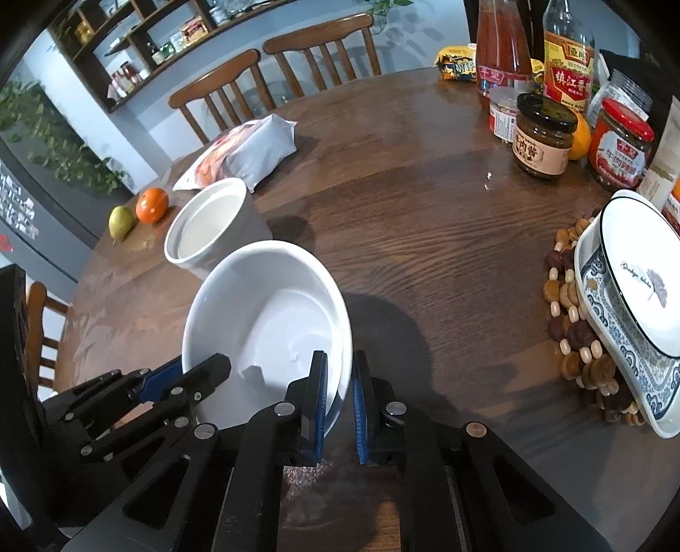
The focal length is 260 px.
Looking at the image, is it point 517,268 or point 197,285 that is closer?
point 517,268

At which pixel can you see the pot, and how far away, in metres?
[213, 225], 0.209 metres

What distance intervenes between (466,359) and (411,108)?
0.322m

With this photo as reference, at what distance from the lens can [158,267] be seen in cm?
28.2

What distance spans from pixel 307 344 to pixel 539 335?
0.483ft

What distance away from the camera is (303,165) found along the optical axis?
10.84 inches

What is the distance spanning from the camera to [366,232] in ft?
0.663

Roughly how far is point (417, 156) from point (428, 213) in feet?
0.267

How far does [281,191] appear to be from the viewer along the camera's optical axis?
26.3 cm

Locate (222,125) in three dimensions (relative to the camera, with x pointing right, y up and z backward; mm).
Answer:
(-501, 719, -894)

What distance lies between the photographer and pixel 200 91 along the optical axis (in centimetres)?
73.2

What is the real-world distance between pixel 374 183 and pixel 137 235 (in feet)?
1.359

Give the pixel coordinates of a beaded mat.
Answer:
[570, 323]

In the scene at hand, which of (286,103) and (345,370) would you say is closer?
(345,370)

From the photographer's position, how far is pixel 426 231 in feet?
0.611

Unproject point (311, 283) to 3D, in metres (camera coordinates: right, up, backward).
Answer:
(-0.015, 0.004, -0.149)

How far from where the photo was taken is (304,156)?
0.936 ft

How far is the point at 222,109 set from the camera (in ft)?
2.825

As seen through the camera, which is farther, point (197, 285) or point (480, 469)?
point (197, 285)
